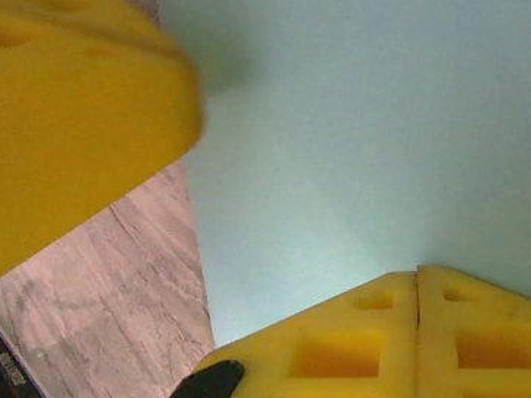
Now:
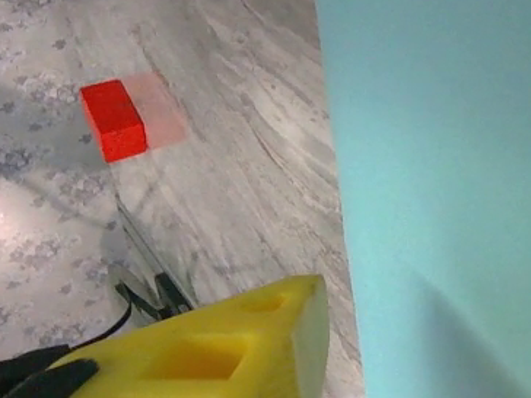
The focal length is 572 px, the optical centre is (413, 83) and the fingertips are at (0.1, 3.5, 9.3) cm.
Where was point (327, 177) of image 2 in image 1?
[189, 262]
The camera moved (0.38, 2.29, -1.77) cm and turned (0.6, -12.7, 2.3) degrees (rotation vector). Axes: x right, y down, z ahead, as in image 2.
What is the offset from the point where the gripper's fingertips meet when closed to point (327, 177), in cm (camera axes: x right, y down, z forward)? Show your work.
Same point in image 1: (189, 262)
Lens distortion: small
Without the rotation = (189, 262) rotated by (-0.6, 12.7, -2.3) degrees = (332, 264)
Disparity in y = 264 - 177 = 87 px
Pixels from centre = 264 - 83 = 181 px
Depth = (focal length × move down - pixels from centre × move ahead) / disparity = (572 × 2.29 - 181 × (-1.77)) / 87 = (1309.88 - (-320.37)) / 87 = 1630.25 / 87 = 18.7 cm
Right of the camera = (x - centre x) × depth / focal length = (327 - 413) × 18.7 / 572 = -2.8 cm
Down from the camera = (y - centre y) × depth / focal length = (177 - 83) × 18.7 / 572 = 3.1 cm
Offset = (right, down, depth) - fingertips = (-2.8, 3.1, 18.7) - (0.1, 3.5, 9.3) = (-2.9, -0.4, 9.4) cm
Between the fingers? no
